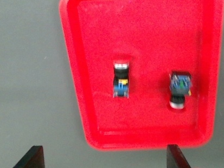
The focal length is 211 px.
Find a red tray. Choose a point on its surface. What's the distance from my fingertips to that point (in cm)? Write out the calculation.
Where the fingertips would meet: at (106, 158), depth ~ 16.4 cm
Red tray: at (71, 55), depth ~ 38.6 cm
Ahead = object depth - fingertip depth = 38.6 - 16.4 = 22.2 cm
Right of the fingertips ~ -7.7 cm
Down from the fingertips ~ -10.6 cm
Distance = sqrt(ahead**2 + right**2 + down**2) = sqrt(22.2**2 + (-7.7)**2 + (-10.6)**2) = 25.8 cm
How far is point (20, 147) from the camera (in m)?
0.51
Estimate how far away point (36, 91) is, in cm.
44.6
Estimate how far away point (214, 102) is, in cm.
40.8
